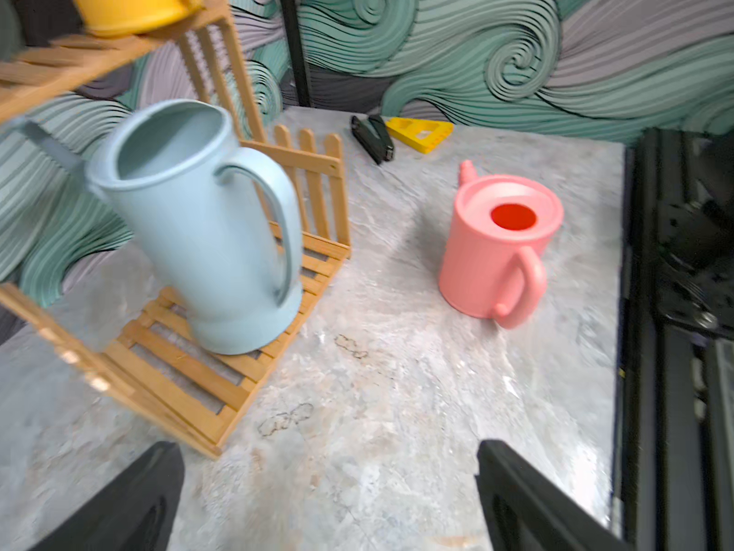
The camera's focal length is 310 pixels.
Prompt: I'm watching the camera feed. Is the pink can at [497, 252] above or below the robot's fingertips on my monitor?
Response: Above.

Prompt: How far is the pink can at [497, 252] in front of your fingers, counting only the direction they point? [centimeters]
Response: About 20.8 cm.

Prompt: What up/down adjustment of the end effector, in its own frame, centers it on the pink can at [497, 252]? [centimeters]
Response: Down: 2.1 cm.

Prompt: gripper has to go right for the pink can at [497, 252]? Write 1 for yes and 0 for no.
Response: 1

